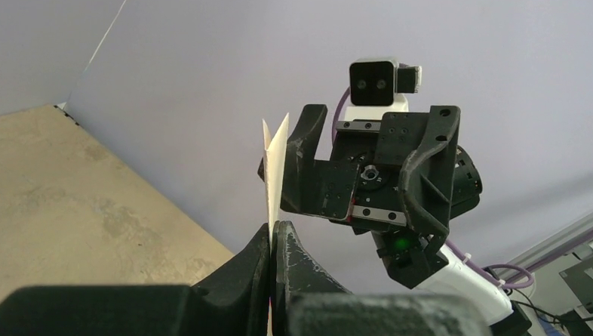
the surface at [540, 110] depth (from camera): 636 mm
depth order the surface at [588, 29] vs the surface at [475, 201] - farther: the surface at [588, 29]
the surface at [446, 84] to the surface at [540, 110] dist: 192 mm
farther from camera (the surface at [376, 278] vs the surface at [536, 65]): the surface at [376, 278]
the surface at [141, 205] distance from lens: 713 mm
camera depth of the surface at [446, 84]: 644 mm
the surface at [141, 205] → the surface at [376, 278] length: 606 mm
